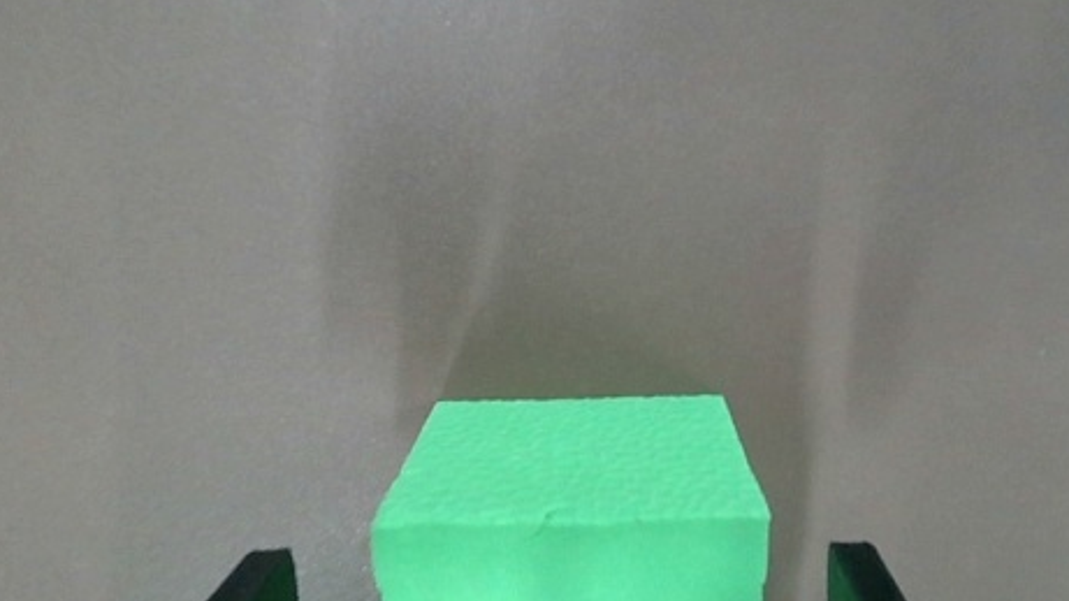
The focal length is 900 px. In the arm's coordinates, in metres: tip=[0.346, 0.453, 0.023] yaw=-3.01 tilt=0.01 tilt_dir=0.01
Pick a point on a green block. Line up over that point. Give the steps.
Green block: at (566, 548)
Where the gripper would land: (563, 560)
Offset right in the image ≈ 0.003 m
Offset up in the image ≈ 0.017 m
Image right, in the arm's axes = (cos(yaw), sin(yaw)) = (cos(-3.01), sin(-3.01)) = (-0.991, -0.131)
Image up, in the arm's axes = (-sin(yaw), cos(yaw)) = (0.131, -0.991)
Move = offset right · image right + offset up · image up = 0.003 · (-0.991, -0.131) + 0.017 · (0.131, -0.991) = (-0.001, -0.017) m
Target = tip + move = (0.346, 0.453) + (-0.001, -0.017) = (0.345, 0.436) m
Length of the move = √((-0.001)² + (-0.017)²) = 0.017 m
Lined up already (within 0.02 m)? 0.017 < 0.02, so yes
